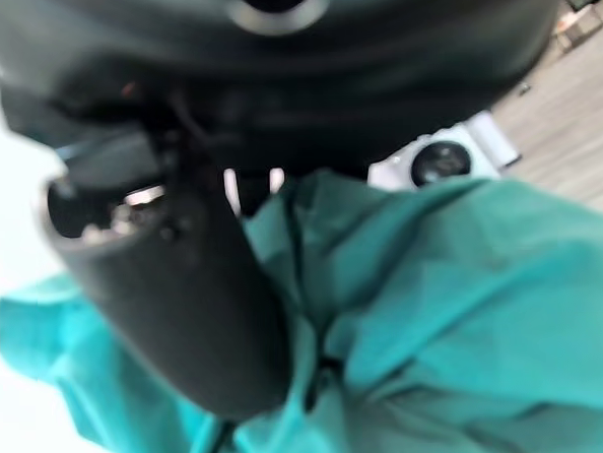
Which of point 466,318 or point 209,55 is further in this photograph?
point 466,318

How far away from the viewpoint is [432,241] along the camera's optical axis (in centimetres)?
8.0

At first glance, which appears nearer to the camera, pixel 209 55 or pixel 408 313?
pixel 209 55

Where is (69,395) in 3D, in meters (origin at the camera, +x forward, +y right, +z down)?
(0.086, -0.068, 0.049)

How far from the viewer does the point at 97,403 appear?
0.08 meters

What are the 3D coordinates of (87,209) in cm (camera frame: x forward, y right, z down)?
(5.7, -4.0, -0.3)

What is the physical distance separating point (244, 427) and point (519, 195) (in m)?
0.10

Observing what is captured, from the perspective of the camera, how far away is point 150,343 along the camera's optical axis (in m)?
0.06

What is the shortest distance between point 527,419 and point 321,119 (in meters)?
0.08

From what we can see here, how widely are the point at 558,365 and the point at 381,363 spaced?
0.04m

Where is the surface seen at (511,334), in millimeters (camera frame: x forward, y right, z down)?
(68, 47, 24)

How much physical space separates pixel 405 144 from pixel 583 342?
5.9cm

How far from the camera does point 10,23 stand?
4.3cm

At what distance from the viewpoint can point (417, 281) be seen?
0.247ft

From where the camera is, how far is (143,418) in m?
0.09

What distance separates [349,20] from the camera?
0.143ft

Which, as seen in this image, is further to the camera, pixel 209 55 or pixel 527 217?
pixel 527 217

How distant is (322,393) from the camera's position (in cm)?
7.4

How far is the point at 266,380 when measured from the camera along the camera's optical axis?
73 millimetres
